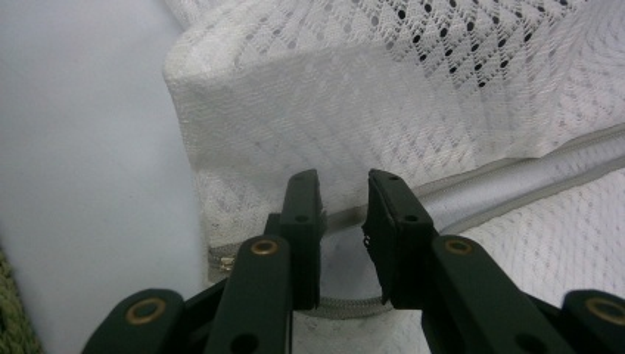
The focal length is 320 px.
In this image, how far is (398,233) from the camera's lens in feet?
0.249

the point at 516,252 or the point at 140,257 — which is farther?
the point at 516,252

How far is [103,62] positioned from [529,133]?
0.195m

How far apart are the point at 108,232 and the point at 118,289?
0.068ft

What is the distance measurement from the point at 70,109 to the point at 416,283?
0.134 metres

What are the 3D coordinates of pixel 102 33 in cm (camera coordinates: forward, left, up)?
(12.6, 8.4, 5.7)

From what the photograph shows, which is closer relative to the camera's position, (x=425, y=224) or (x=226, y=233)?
(x=425, y=224)

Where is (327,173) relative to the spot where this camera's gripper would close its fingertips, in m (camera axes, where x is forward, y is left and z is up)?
(0.001, 0.004, 0.009)

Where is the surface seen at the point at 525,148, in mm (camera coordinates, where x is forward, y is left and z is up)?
(162, -108, 15)

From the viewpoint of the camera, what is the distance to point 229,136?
97 millimetres

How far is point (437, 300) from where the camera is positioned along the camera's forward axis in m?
0.070

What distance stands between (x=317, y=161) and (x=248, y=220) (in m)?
0.031

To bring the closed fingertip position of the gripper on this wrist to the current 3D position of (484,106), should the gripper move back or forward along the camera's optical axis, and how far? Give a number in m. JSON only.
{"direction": "forward", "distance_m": 0.033}

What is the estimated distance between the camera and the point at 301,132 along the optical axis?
0.345 feet

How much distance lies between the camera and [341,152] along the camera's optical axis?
114mm

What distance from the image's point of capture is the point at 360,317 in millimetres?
112

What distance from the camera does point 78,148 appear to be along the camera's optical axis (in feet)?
0.384

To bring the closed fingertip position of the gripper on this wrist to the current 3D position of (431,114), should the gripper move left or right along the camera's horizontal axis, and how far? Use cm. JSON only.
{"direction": "right", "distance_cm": 3.9}

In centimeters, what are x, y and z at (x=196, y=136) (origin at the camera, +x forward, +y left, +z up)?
(9.4, 3.4, 1.2)

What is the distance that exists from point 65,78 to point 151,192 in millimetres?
54

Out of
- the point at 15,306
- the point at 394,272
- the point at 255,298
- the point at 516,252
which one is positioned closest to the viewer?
the point at 255,298

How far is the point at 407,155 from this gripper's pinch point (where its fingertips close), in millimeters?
37

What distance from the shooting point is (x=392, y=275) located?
3.11 inches

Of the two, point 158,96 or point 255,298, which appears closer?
point 255,298

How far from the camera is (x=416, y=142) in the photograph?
13.1cm

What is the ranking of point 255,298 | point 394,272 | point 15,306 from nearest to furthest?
point 255,298 → point 394,272 → point 15,306
